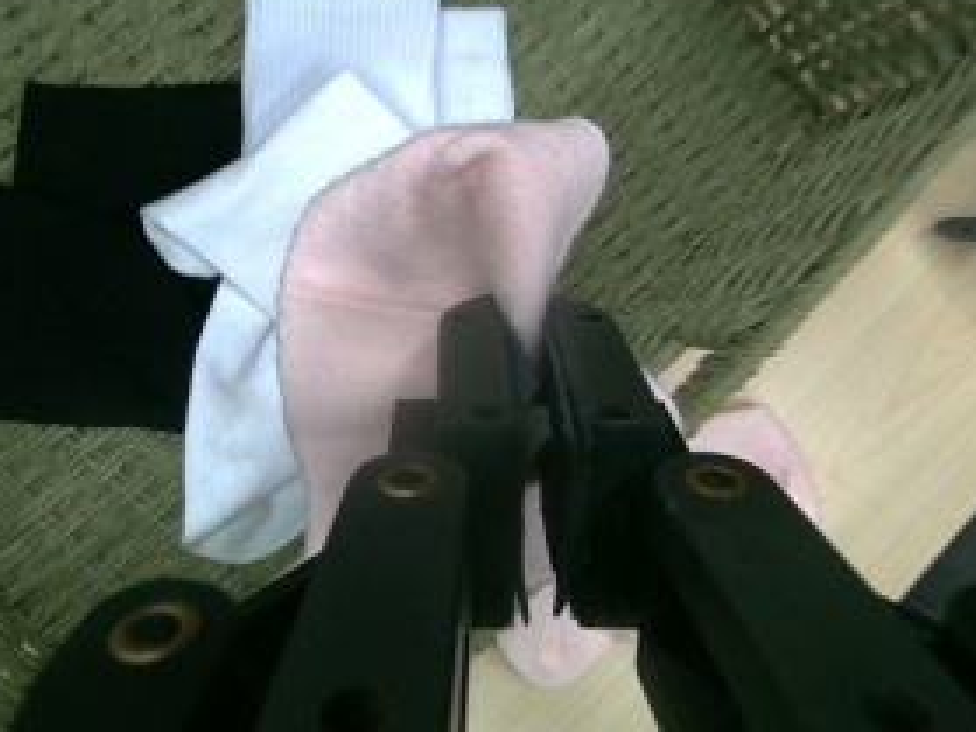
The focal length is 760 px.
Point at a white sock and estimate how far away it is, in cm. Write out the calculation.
Pixel: (337, 19)
Endpoints: (247, 58), (432, 64)
Apparent size = √((432 - 247)² + (64 - 58)²) = 185 px
Physical size ≈ 6.6 cm
Depth = focal length · physical size / apparent size = 760 · 6.6 / 185 = 27.1 cm
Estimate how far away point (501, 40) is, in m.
0.293
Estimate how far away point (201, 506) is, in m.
0.241
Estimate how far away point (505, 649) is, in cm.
30.3
